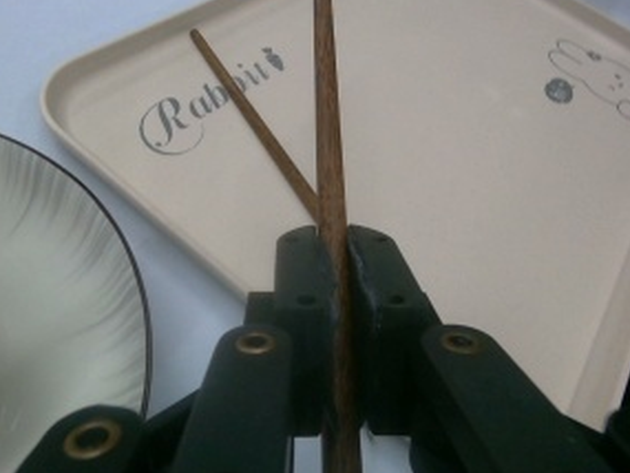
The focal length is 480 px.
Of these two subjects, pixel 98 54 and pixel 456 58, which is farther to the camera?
pixel 456 58

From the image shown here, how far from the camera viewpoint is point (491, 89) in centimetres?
30.3

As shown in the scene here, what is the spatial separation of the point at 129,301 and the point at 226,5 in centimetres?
20.3

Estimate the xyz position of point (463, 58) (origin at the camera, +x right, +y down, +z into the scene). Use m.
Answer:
(0.095, -0.115, 0.315)

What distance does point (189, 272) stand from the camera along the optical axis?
0.180 m

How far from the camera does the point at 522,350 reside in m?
0.203

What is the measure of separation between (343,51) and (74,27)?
149 mm

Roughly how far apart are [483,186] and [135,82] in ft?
0.594

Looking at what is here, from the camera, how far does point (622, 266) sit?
0.248 metres

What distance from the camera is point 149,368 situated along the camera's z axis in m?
0.126

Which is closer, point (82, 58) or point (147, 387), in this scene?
point (147, 387)

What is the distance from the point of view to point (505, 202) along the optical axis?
0.817 ft

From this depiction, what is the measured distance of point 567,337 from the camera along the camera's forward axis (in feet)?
0.701

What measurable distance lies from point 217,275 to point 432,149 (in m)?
0.140

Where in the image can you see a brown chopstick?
(326, 104)

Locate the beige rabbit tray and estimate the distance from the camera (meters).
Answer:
[480,171], 0.258 meters

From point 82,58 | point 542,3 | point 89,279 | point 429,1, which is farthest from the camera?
point 542,3

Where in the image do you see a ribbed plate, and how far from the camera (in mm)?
(38, 303), 149 mm

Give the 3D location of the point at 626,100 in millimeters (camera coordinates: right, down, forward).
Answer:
(212, -93, 339)

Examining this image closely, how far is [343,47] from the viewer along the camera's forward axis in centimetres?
28.7
